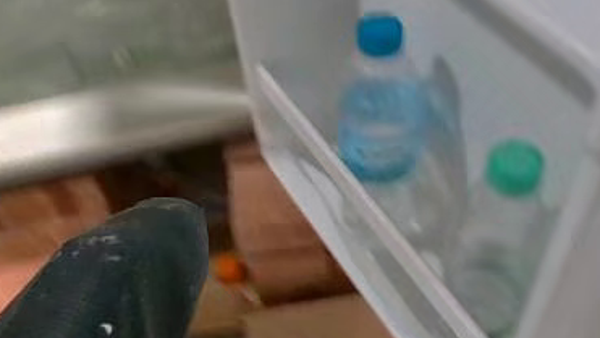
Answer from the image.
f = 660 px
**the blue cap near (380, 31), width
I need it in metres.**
0.026 m

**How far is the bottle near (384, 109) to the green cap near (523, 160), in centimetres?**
9.4 cm

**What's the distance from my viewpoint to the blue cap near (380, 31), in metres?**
0.391 m

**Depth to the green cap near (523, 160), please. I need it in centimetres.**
37.9 cm

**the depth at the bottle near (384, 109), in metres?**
0.416 m

